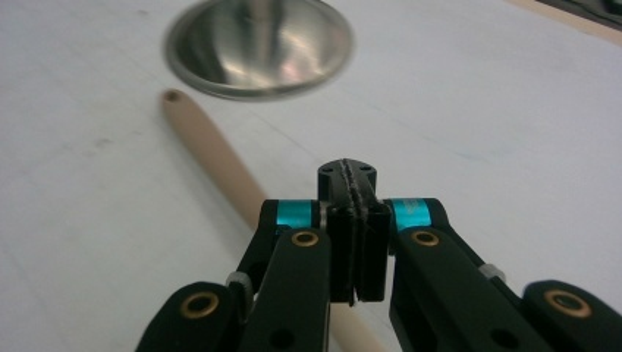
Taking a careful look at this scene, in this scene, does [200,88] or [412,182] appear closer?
[412,182]

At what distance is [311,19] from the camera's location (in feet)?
0.863

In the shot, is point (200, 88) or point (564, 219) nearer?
point (564, 219)

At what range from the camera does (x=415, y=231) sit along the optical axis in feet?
0.222

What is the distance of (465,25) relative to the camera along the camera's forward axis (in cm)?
27.5

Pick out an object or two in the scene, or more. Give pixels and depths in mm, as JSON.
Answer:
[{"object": "handle", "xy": [211, 150], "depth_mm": 183}]

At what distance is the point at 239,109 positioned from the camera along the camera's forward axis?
209 mm

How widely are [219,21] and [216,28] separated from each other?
0.011m

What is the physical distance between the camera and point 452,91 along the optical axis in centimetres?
22.5

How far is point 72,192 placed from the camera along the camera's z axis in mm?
170

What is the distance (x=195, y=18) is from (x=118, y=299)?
222 millimetres

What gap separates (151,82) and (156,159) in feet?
0.229

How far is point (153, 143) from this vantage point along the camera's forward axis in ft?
0.627

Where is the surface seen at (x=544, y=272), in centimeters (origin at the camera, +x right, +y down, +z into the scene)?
(11.3, 4.7, 15.3)

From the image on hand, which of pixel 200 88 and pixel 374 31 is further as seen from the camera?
pixel 374 31

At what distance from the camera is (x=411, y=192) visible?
0.177 m

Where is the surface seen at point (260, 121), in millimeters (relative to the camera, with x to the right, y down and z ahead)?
(-32, -35, 203)

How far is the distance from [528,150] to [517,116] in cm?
3.0
